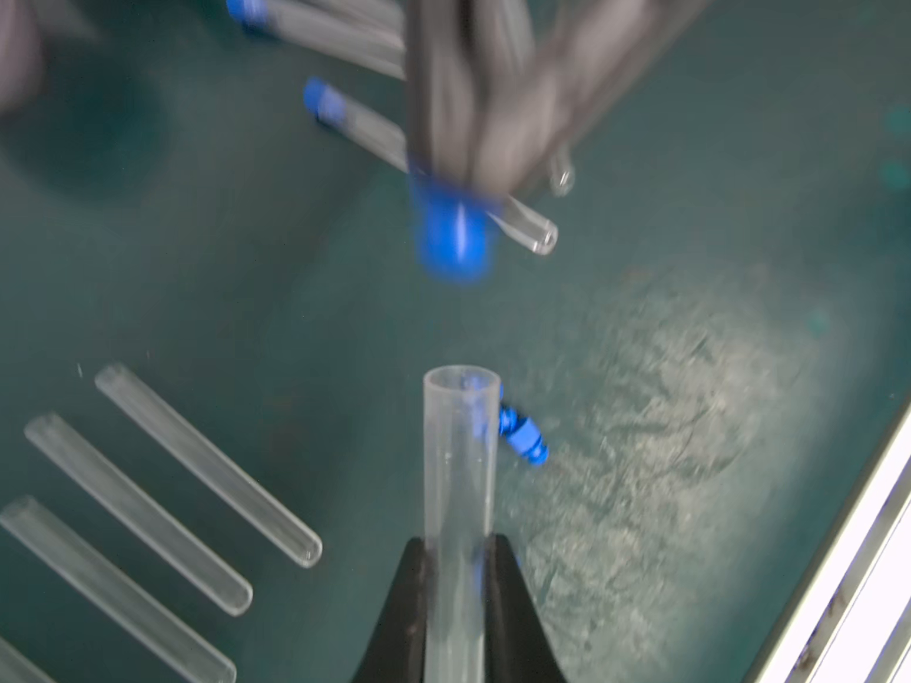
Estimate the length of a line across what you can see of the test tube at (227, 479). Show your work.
Real span ≈ 15.8 cm
Endpoints: (102, 370), (318, 559)
Span in the image = √((318 − 102)² + (559 − 370)²) = 287 px
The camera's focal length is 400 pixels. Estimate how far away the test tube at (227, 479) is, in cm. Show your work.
Distance = focal length × real span / span in the image = 400 × 15.8 / 287 = 22.0 cm
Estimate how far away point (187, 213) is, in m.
0.229
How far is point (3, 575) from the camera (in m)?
0.216
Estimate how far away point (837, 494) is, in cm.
19.6
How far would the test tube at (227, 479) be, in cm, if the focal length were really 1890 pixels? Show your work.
Distance = focal length × real span / span in the image = 1890 × 15.8 / 287 = 104.0 cm
